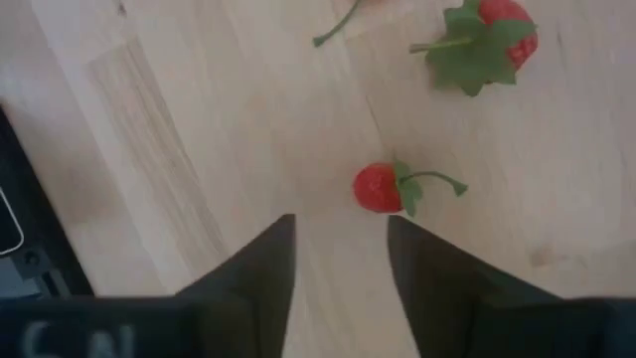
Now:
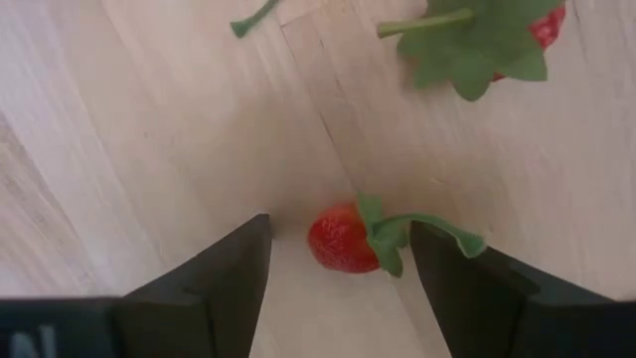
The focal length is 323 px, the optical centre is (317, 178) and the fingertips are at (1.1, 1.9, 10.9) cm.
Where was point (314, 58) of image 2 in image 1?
[367, 63]
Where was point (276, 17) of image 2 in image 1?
[343, 34]
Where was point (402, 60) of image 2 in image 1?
[428, 68]
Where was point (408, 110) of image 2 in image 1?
[431, 102]
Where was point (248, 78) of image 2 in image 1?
[320, 75]
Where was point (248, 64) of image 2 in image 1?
[321, 65]
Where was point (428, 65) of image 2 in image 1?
[445, 71]
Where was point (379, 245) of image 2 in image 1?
[403, 192]
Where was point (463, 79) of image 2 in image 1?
[467, 81]
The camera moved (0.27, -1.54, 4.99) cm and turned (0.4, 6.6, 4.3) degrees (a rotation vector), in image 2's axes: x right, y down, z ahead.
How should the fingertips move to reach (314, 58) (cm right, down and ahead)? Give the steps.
Same point in image 1: (367, 63)
Lens distortion: small
With the camera's turn undone = (367, 63) rotated by (-0.4, -6.6, -4.3) degrees = (321, 65)
Shift in x = 321 - 314 = 7 px, too small to triangulate
Depth: about 10.3 cm
Right of the camera = (x - centre x) * depth / focal length = (314 - 317) * 10.3 / 323 = -0.1 cm
Down from the camera = (y - centre y) * depth / focal length = (58 - 178) * 10.3 / 323 = -3.8 cm
Offset = (right, down, depth) - fingertips = (-0.1, -3.8, 10.3) - (1.1, 1.9, 10.9) = (-1.2, -5.7, -0.6) cm
Between the fingers? no
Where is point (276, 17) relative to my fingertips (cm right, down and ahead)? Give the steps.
Same point in image 1: (343, 34)
Lens distortion: small
With the camera's turn undone = (343, 34) rotated by (-0.4, -6.6, -4.3) degrees = (295, 37)
Shift in y = 37 - 17 = 20 px
Pixels from centre = 37 - 178 = -141 px
Depth = (focal length * move down - pixels from centre * move ahead) / shift = (323 * (-1.54) - (-141) * 4.99) / 20 = (-497.42 - (-703.59)) / 20 = 206.17 / 20 = 10.3 cm
Right of the camera = (x - centre x) * depth / focal length = (276 - 317) * 10.3 / 323 = -1.3 cm
Down from the camera = (y - centre y) * depth / focal length = (17 - 178) * 10.3 / 323 = -5.1 cm
Offset = (right, down, depth) - fingertips = (-1.3, -5.1, 10.3) - (1.1, 1.9, 10.9) = (-2.4, -7.0, -0.6) cm
Between the fingers? no
